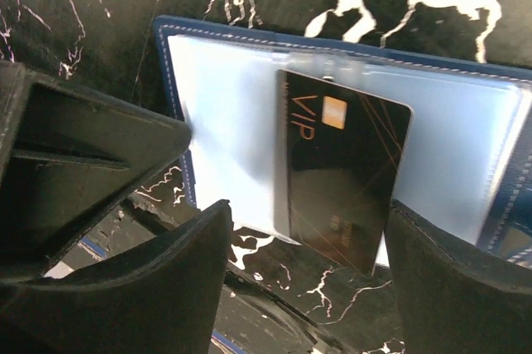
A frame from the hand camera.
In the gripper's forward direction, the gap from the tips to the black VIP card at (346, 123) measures 1.8 centimeters.
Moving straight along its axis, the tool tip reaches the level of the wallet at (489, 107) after 0.9 centimeters.
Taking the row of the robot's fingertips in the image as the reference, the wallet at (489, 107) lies above it.
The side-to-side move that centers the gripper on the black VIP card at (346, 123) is 1.5 centimeters right.
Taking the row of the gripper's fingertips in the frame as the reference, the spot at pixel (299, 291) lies below it.
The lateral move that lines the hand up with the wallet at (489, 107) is 6.3 centimeters right.
